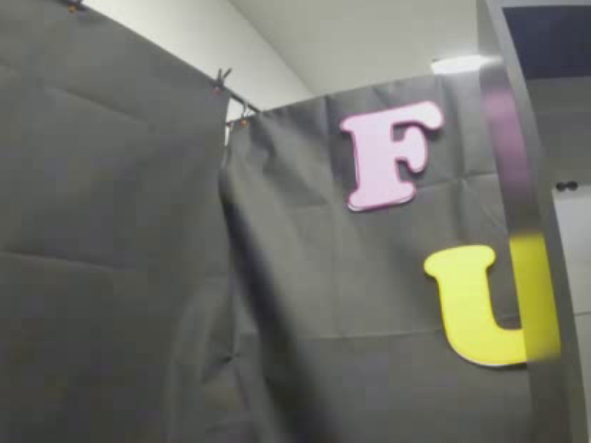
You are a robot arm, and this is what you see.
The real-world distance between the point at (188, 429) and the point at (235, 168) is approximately 82.9 centimeters.
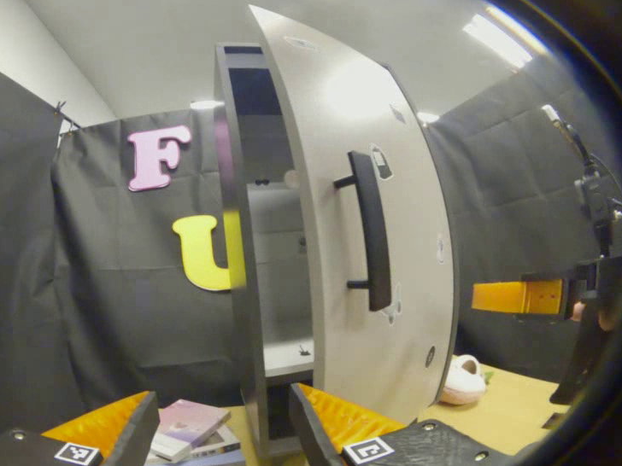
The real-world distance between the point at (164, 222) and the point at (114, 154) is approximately 46.5 centimeters.
